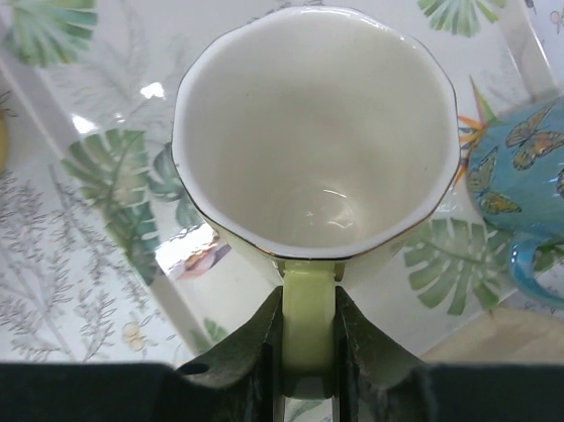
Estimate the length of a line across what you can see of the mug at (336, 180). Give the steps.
Actual span ~ 7.5 cm
Edge pixels: (223, 236), (456, 122)
Apparent span = sqrt((456 - 223)**2 + (236 - 122)**2) = 259 px
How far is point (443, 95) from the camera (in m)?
0.12
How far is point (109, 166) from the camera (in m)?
0.24
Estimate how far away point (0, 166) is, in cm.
22.9
